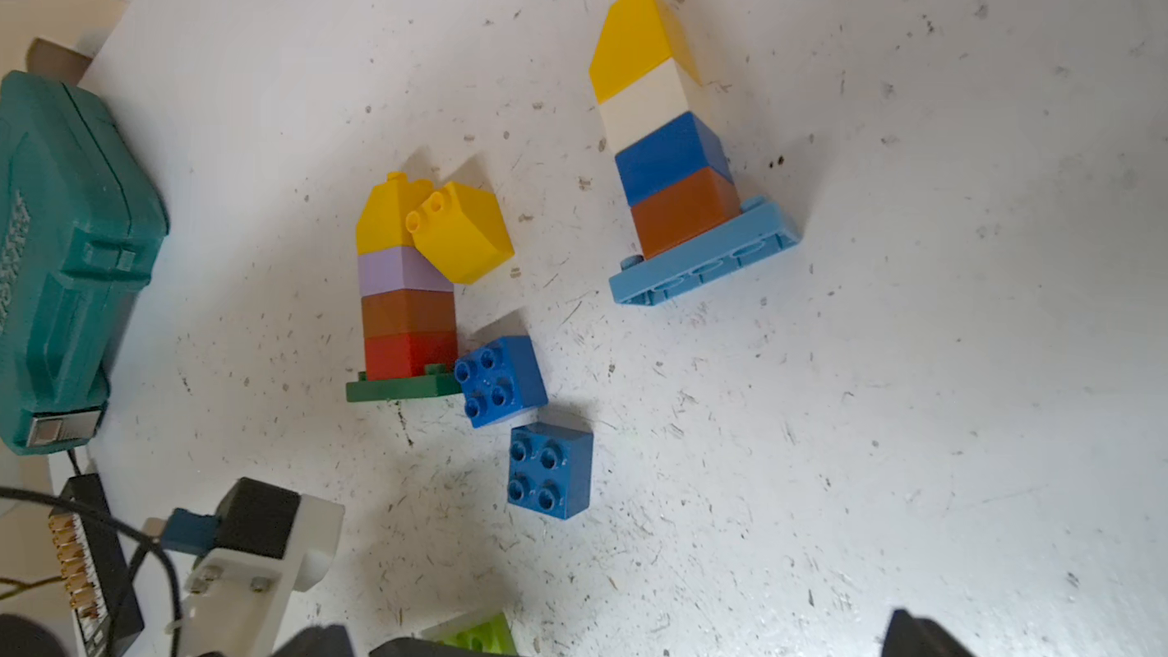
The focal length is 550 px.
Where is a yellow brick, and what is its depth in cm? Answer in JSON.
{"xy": [455, 224], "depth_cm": 25.0}
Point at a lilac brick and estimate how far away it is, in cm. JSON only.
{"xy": [394, 269], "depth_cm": 26.4}
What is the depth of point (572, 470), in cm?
23.4
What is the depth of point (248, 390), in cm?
37.9
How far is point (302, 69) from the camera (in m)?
0.347
